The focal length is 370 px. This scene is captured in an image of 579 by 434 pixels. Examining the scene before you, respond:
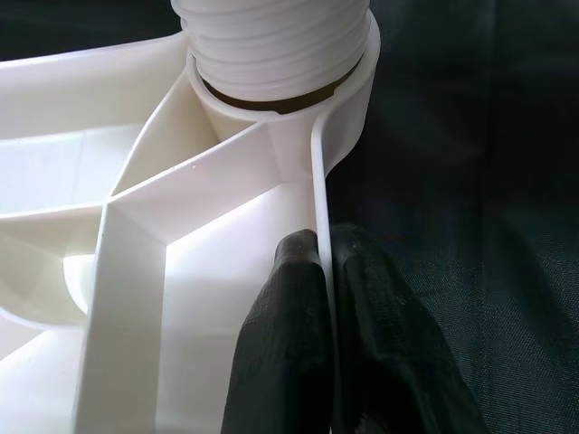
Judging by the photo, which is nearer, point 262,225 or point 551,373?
point 551,373

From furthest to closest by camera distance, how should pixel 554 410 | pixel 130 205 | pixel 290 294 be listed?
pixel 130 205 > pixel 554 410 > pixel 290 294

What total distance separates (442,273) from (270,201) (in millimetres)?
69

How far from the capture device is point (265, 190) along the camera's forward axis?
14.5cm

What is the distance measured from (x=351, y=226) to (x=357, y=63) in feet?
0.208

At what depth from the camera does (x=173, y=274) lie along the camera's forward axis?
0.141 meters

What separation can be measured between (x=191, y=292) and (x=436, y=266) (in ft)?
0.296

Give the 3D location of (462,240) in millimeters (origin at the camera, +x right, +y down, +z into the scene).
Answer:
(61, 9, 129)

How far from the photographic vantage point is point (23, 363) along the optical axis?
140mm

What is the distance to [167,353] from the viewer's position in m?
0.131

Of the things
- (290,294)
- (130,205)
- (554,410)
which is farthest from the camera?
(130,205)

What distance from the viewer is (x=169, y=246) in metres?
0.148

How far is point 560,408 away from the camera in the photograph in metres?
0.103

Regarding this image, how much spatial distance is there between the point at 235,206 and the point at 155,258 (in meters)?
0.038

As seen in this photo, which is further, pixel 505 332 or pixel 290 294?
pixel 505 332

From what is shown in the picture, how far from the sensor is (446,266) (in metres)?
0.126

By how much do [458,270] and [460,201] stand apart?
0.094 feet

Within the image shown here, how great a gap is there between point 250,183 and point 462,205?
3.20 inches

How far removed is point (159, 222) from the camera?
143 millimetres

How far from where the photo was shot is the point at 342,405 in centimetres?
6.4

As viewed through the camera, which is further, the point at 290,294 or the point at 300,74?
the point at 300,74

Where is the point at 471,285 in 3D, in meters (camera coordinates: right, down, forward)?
(0.061, 0.024, 0.122)

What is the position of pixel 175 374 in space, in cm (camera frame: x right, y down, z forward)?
(-4.2, 5.8, 13.0)
